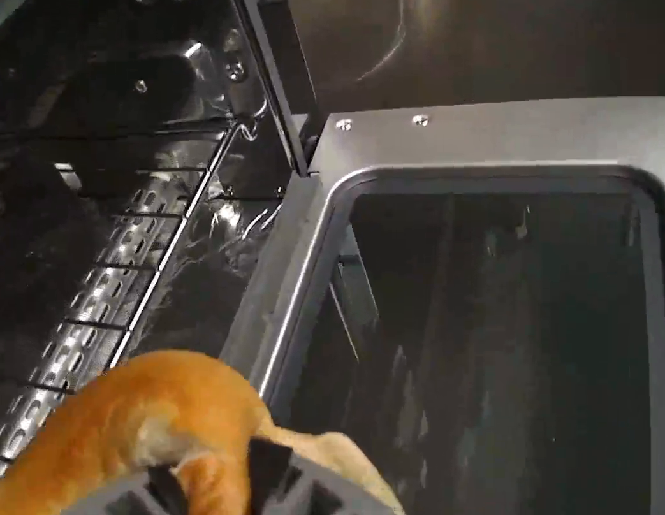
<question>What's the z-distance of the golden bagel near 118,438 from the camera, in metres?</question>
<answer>Approx. 0.108m</answer>
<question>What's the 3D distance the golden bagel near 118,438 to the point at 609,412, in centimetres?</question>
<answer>Approx. 16.2cm</answer>
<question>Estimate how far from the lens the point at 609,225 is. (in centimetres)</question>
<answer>Approx. 25.4cm</answer>
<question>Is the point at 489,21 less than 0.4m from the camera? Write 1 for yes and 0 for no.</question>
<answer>0</answer>
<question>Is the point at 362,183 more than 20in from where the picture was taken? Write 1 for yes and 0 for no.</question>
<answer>0</answer>
